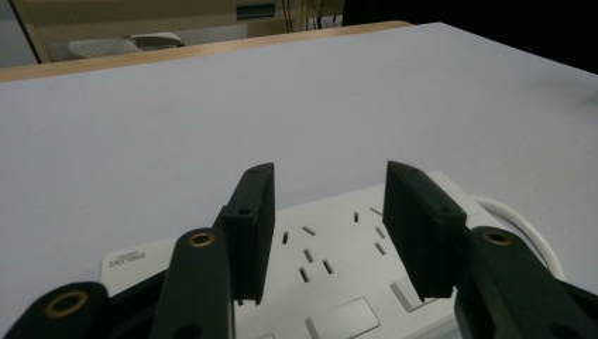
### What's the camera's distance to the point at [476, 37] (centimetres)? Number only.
60.7

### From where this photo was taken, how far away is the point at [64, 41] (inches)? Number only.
46.0

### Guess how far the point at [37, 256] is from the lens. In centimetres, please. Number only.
16.6

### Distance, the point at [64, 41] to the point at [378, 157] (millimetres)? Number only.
1411

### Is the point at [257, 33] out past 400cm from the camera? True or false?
False.

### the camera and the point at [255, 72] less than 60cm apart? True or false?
True.

